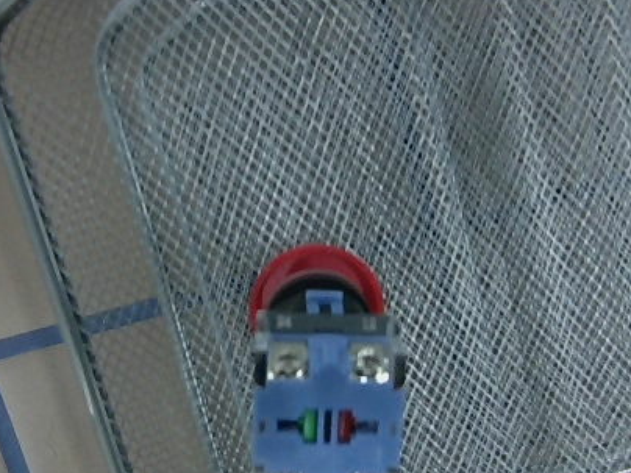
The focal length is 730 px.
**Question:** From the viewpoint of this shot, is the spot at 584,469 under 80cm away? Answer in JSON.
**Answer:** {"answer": true}

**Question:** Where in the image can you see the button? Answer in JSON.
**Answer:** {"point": [324, 391]}

